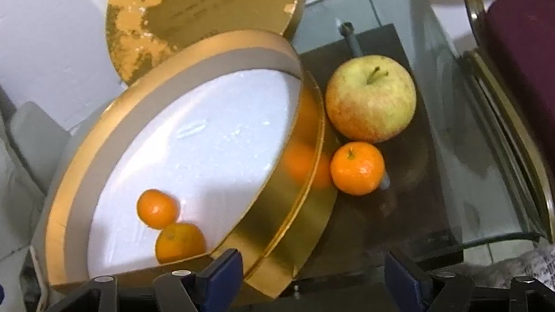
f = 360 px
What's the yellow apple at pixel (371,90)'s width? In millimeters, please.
~76 millimeters
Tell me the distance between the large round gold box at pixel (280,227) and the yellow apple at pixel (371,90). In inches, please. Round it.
~5 inches
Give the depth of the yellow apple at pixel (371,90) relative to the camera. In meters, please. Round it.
~0.28 meters
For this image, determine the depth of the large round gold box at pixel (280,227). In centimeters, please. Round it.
~26 centimeters
